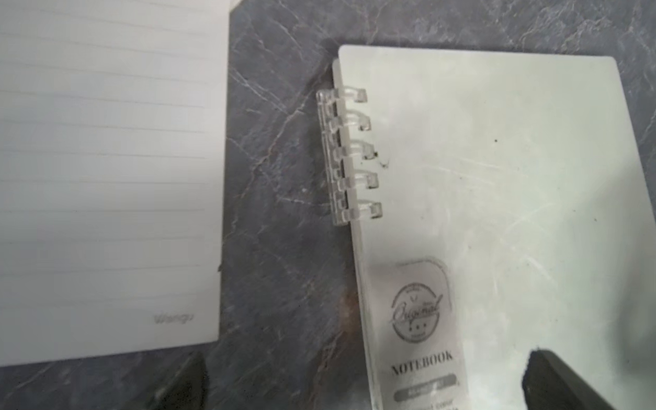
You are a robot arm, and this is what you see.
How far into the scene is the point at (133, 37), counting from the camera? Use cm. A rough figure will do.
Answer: It's 12 cm away.
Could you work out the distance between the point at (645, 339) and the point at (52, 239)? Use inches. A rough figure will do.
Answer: Somewhere around 9 in.
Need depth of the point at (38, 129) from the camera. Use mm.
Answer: Its depth is about 109 mm.
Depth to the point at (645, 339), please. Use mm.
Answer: I'd estimate 156 mm.
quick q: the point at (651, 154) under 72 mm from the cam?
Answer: No
